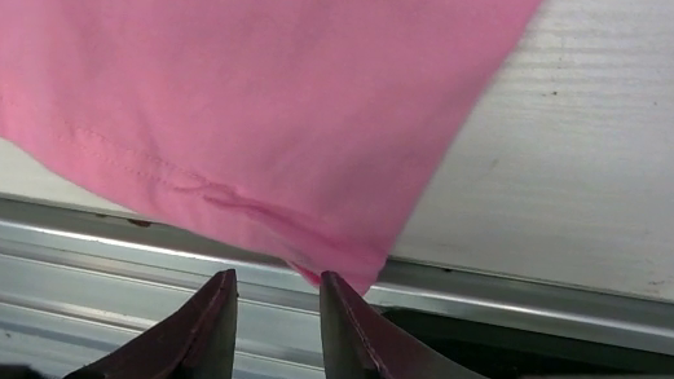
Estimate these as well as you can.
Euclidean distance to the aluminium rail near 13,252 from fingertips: 13.0 centimeters.
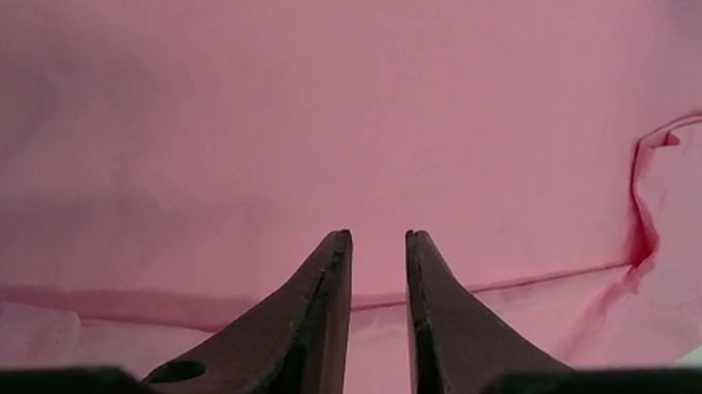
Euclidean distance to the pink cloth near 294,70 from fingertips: 10.6 centimeters.
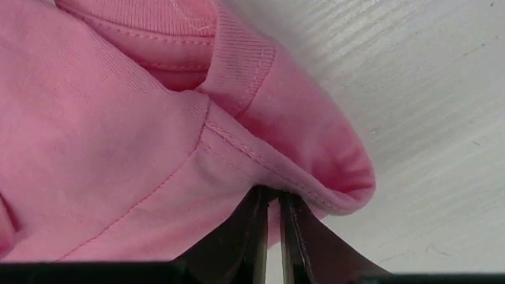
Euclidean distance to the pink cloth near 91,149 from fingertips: 6.3 centimeters.
